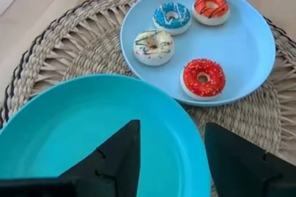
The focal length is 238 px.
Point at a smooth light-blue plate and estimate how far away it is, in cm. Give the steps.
Location: (248, 44)
Edge pixels: (134, 5), (263, 80)
Apparent size = sqrt((263 - 134)**2 + (80 - 5)**2) = 149 px
True size ~ 19.0 cm
Depth = focal length * true size / apparent size = 238 * 19.0 / 149 = 30.3 cm
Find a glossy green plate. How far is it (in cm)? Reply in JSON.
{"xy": [65, 132], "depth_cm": 24.5}
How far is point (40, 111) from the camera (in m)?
0.238
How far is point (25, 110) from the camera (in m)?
0.230
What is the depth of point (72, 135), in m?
0.244
